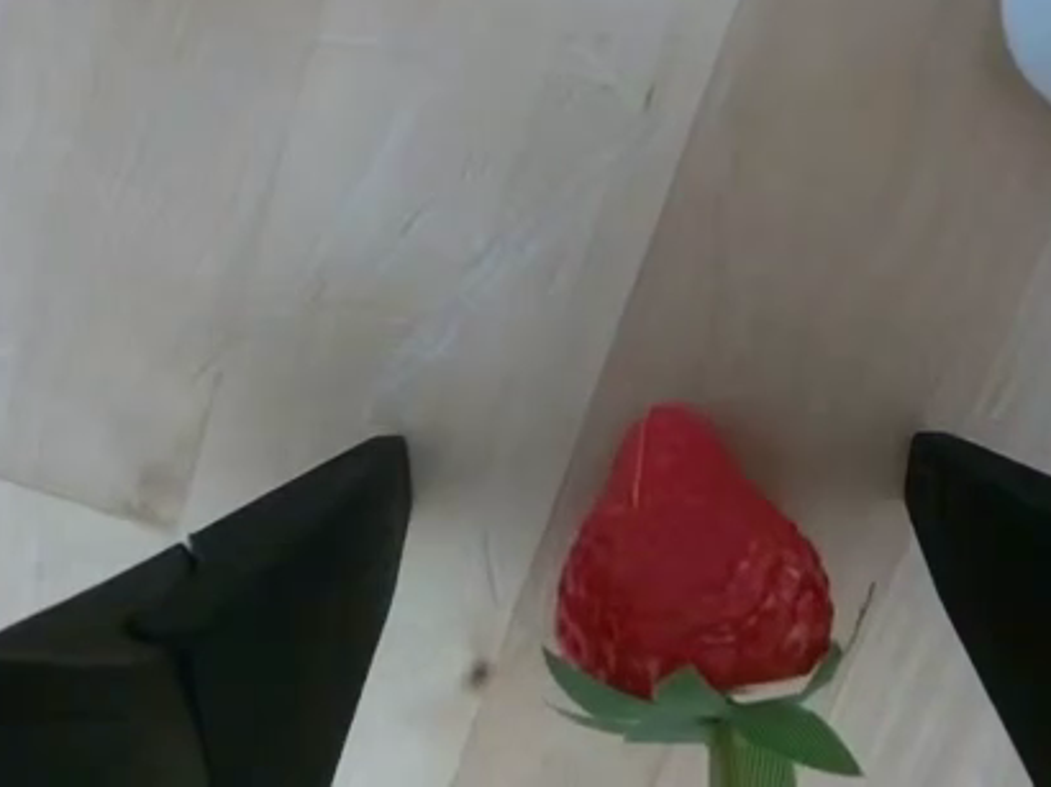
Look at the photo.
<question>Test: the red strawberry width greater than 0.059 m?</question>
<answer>No</answer>
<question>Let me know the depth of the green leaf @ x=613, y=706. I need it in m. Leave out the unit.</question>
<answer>0.087</answer>
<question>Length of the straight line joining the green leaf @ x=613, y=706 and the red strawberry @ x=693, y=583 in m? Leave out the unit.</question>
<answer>0.015</answer>
